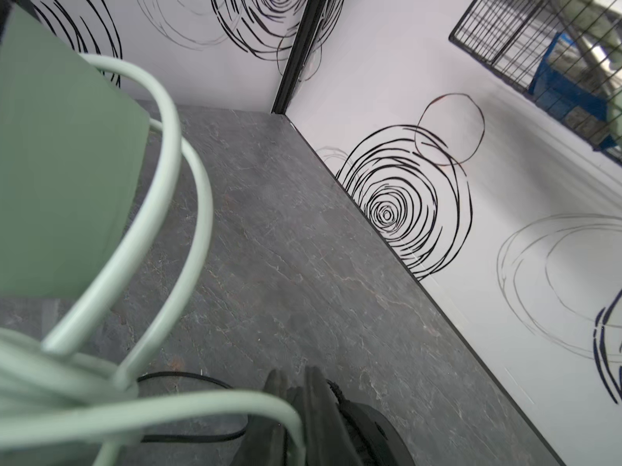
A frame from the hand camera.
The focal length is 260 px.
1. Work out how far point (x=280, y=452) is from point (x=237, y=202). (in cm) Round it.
Approx. 41 centimeters
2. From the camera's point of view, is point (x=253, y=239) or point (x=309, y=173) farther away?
Point (x=309, y=173)
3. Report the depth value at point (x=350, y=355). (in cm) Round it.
Approx. 36 centimeters
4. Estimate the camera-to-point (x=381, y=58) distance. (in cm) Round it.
Approx. 56 centimeters
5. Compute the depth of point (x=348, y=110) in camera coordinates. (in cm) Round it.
Approx. 64 centimeters
